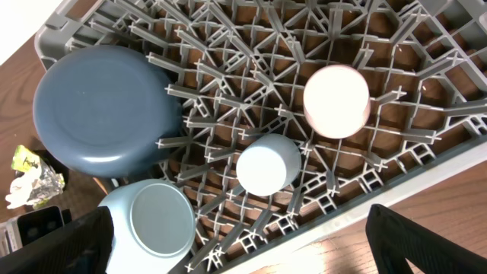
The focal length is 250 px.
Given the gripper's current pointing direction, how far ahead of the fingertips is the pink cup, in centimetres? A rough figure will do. 15cm
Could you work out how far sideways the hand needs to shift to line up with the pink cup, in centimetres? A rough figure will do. 9cm right
